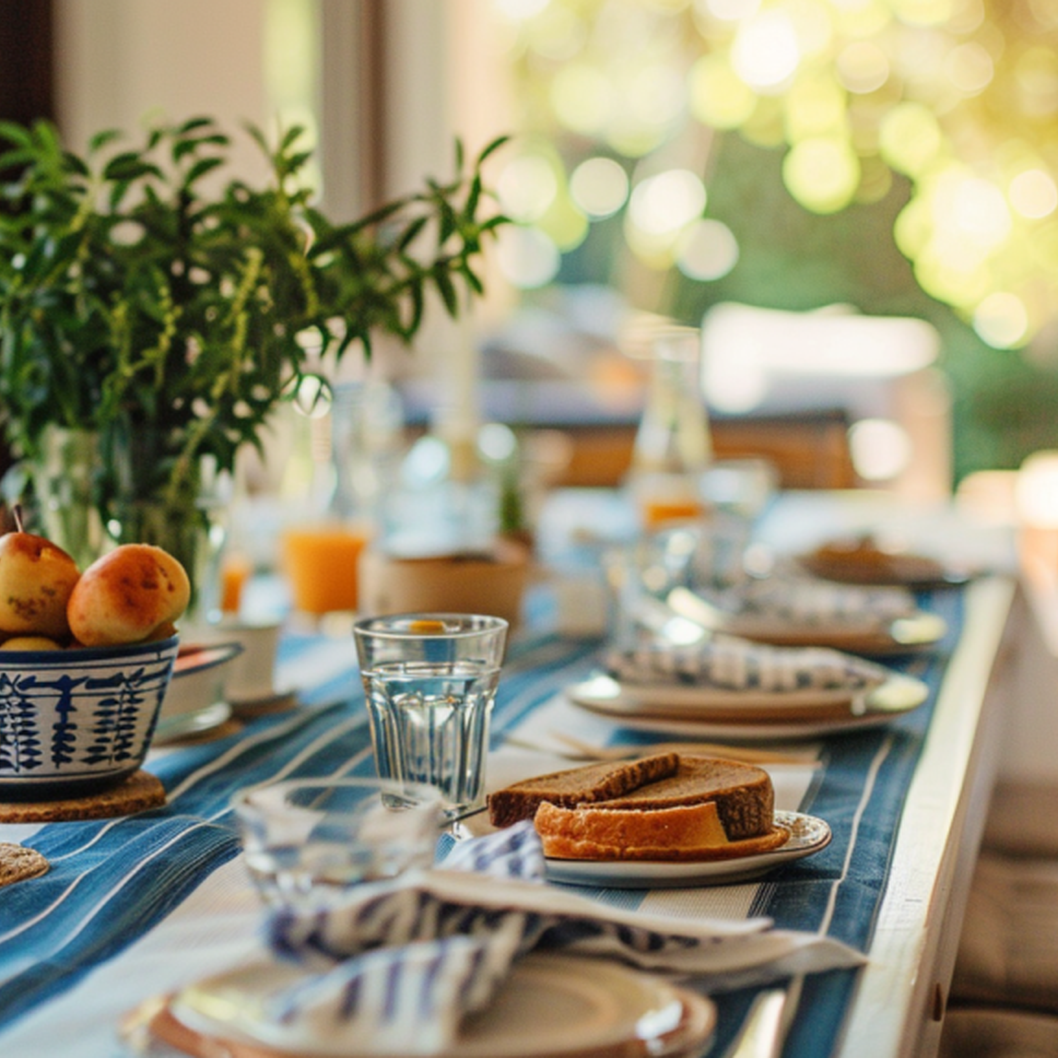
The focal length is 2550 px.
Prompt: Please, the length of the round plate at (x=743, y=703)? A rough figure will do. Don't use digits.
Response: Two hundred twenty-nine millimetres

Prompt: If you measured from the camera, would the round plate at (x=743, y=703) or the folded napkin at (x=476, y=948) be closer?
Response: The folded napkin

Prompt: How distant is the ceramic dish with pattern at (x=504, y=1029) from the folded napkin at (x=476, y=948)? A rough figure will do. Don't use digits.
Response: Thirty-five millimetres

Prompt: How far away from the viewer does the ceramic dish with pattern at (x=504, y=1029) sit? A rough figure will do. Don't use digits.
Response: One thousand eight millimetres

